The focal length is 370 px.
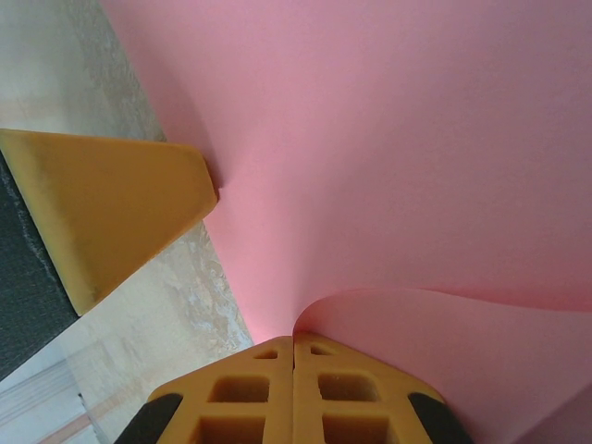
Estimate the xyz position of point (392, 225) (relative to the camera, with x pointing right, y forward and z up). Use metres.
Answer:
(0.016, 0.061, -0.001)

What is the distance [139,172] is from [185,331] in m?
0.094

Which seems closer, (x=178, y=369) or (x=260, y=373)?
(x=260, y=373)

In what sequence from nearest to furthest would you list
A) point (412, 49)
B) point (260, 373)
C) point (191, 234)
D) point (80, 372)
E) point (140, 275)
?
point (412, 49)
point (260, 373)
point (191, 234)
point (140, 275)
point (80, 372)

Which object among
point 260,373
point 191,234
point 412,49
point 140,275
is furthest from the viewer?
point 140,275

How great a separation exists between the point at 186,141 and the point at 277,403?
69 mm

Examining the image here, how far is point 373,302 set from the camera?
69 millimetres

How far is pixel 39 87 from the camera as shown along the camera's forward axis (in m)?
0.175

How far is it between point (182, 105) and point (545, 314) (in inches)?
3.45

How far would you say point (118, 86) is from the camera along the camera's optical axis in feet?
0.380

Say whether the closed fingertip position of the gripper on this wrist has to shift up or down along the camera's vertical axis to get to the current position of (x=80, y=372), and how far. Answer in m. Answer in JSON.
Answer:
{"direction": "down", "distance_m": 0.173}

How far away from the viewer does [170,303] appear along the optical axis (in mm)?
151

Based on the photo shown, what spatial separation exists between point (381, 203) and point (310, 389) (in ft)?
0.116

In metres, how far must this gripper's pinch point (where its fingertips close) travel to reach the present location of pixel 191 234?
0.049

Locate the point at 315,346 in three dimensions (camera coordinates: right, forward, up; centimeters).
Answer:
(0.5, 8.3, -2.9)

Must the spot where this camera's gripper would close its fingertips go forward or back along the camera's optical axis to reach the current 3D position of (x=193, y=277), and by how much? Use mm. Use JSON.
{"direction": "forward", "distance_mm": 32}

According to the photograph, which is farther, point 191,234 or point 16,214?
point 191,234

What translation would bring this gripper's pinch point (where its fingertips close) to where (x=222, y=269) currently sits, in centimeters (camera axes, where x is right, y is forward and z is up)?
(-2.2, 1.6, 1.9)

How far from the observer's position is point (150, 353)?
0.655 ft

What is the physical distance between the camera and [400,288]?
64 millimetres

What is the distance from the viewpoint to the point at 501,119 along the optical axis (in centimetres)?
4.5

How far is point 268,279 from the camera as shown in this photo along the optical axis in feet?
0.305

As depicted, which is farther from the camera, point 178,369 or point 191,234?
point 178,369

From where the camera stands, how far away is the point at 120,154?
0.072m

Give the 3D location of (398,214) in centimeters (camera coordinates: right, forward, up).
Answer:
(1.7, 5.9, 0.1)

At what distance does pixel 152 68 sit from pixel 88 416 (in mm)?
732

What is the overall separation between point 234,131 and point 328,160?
0.028 meters
